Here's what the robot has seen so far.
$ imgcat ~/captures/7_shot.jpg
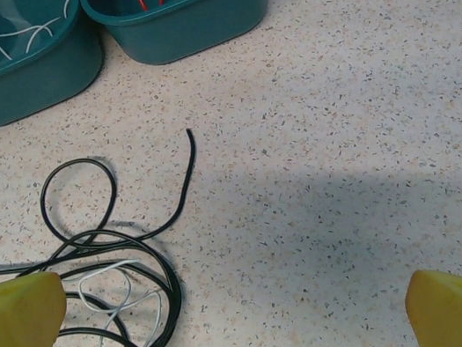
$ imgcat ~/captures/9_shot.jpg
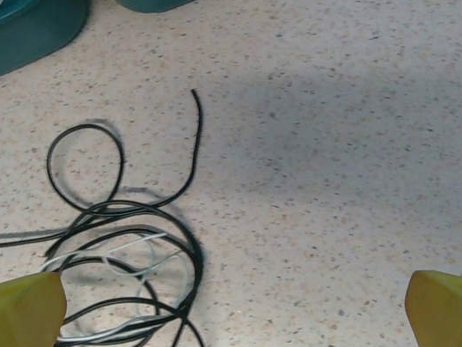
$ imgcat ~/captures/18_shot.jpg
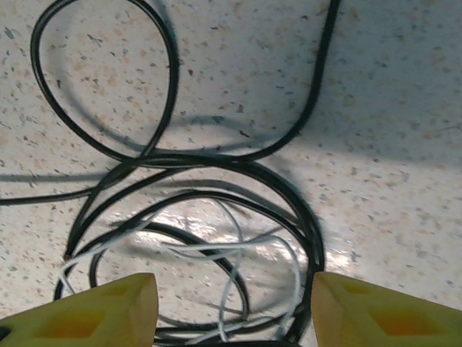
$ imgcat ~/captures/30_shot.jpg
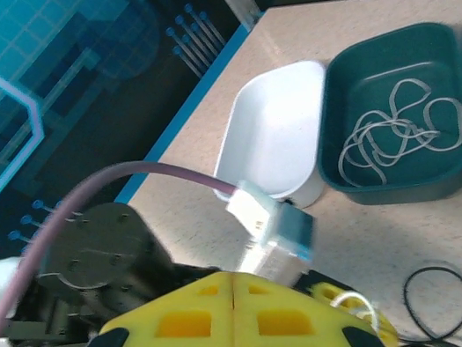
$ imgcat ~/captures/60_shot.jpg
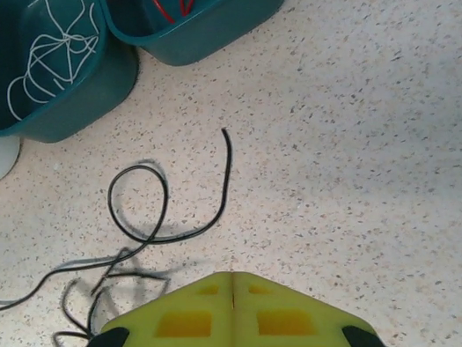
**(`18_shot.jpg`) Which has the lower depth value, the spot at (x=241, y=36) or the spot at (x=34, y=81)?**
spot at (x=241, y=36)

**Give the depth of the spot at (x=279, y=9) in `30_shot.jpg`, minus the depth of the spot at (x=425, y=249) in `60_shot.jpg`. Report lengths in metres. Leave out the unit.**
0.576

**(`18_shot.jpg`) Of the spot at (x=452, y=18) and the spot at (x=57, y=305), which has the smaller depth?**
spot at (x=57, y=305)

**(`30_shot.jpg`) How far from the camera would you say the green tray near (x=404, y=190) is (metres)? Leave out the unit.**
0.357

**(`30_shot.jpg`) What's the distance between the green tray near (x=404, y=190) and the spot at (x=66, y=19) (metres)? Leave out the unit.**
0.637

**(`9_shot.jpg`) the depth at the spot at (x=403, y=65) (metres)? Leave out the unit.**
0.257

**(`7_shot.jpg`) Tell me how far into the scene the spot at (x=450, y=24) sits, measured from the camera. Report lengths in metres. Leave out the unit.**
0.276

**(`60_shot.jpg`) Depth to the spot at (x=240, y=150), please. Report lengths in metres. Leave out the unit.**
0.288

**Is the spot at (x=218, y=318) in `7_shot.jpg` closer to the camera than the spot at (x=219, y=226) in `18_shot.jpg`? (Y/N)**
N.

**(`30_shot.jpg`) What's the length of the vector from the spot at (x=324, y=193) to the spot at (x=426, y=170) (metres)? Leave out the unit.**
0.128

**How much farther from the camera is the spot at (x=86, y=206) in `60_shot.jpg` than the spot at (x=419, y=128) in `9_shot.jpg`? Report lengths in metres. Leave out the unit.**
0.088

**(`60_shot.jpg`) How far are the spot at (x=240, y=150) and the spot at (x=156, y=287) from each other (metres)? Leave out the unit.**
0.133

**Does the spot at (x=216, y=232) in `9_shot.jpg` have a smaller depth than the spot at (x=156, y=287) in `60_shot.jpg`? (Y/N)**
Y.

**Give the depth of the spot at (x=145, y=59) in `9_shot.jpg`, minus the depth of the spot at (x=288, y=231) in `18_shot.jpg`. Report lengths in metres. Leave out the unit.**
0.130

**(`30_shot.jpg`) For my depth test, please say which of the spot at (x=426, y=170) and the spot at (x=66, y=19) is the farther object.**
spot at (x=66, y=19)

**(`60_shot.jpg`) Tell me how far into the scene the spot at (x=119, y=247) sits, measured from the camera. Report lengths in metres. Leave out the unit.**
0.311

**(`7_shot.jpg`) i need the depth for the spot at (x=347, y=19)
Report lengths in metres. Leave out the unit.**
0.298

